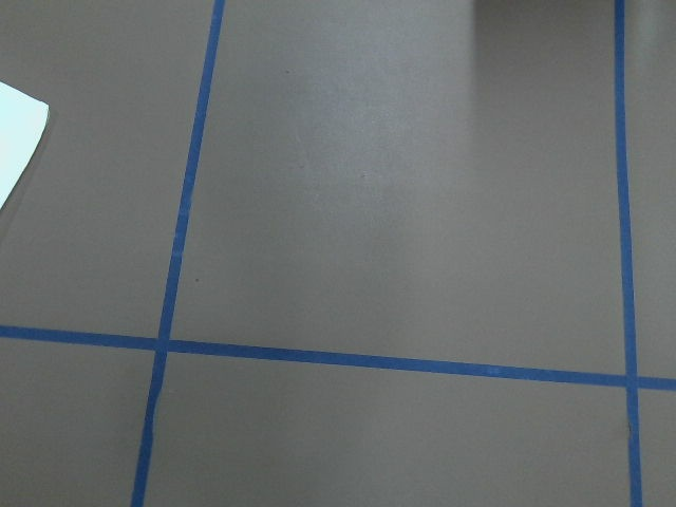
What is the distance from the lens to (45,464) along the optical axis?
15.13 inches

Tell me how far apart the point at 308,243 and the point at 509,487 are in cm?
26.2

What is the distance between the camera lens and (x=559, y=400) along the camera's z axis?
41.3 cm

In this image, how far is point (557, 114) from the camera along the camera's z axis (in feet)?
1.543

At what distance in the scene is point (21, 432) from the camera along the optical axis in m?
0.389

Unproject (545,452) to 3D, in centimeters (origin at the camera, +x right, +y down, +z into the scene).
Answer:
(17.1, 16.6, 40.4)

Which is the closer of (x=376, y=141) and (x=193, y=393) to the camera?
(x=193, y=393)

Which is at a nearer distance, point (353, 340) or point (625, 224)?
point (353, 340)

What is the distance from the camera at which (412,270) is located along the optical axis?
16.99 inches

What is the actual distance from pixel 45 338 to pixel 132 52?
0.897 ft

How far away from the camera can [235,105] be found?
45.8 centimetres

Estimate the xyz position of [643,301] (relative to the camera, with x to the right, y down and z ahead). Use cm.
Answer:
(27.2, 4.4, 43.5)

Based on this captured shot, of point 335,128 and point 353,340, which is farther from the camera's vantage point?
point 335,128

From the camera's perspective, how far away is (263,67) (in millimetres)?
468

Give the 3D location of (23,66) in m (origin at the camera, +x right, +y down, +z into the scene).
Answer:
(-0.297, -0.175, 0.458)

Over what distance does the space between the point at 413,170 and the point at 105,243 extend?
0.926 feet

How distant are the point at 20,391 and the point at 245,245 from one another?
216 mm

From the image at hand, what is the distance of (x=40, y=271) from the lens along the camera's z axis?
0.417m

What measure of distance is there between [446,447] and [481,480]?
37mm

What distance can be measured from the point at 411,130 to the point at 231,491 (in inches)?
13.73

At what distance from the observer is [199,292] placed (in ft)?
1.376
